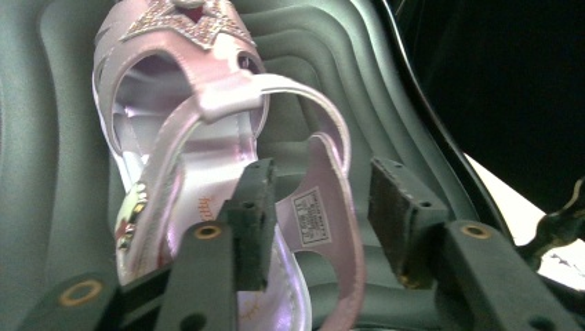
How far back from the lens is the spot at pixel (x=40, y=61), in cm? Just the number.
14
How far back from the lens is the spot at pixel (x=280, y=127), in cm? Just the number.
18
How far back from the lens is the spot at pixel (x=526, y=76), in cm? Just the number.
106
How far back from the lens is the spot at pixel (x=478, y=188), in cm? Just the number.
19
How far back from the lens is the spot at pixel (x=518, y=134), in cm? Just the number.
111
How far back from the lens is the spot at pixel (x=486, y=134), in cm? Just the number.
121
